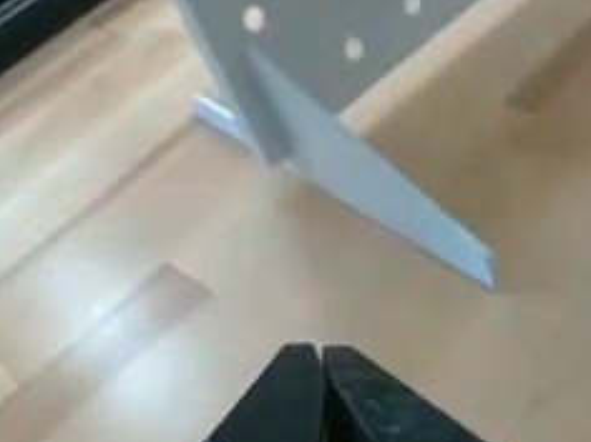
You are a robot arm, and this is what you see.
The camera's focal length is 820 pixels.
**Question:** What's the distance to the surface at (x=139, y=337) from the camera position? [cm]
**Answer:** 21.3 centimetres

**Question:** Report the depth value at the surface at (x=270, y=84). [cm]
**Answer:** 21.3 centimetres

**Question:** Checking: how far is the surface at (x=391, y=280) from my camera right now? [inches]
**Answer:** 7.9 inches

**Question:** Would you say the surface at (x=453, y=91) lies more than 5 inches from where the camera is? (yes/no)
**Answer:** yes

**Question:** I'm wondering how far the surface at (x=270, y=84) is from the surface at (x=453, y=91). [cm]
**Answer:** 6.4 centimetres

